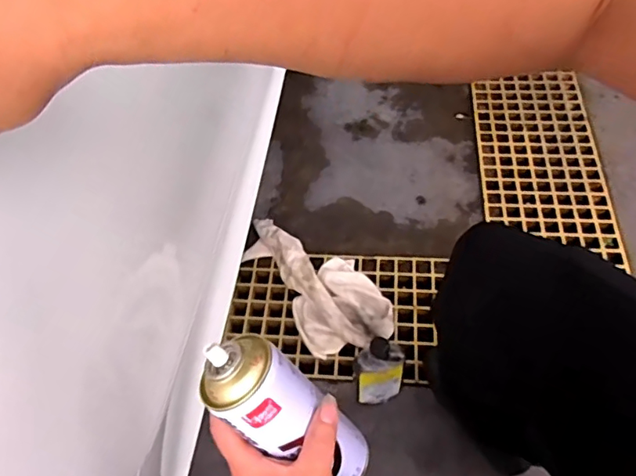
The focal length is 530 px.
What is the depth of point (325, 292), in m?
1.073
